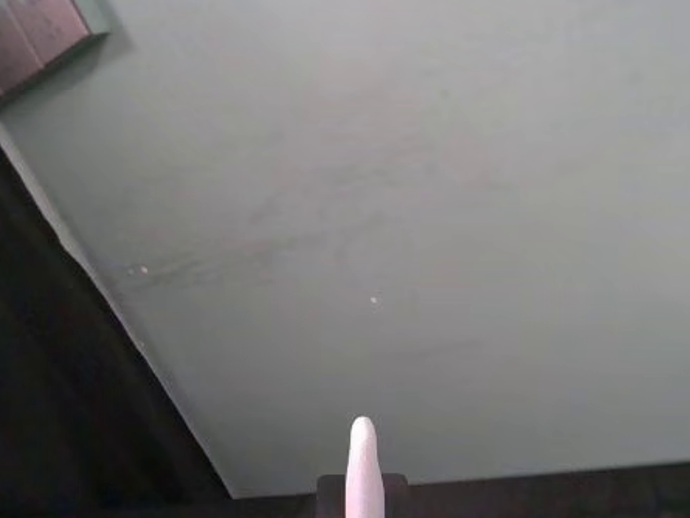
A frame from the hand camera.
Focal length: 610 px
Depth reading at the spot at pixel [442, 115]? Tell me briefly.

Close to 0.673 m.

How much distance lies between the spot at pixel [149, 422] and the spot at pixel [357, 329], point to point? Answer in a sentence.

My estimate is 0.387 m.

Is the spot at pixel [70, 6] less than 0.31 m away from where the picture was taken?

no

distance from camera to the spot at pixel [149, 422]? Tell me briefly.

About 0.953 m from the camera.

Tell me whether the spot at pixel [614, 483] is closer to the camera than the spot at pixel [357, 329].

yes

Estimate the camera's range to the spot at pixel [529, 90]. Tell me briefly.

0.636 m or so.

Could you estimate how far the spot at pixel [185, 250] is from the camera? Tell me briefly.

Around 0.864 m.

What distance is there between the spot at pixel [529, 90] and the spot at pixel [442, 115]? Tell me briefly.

About 0.093 m apart.

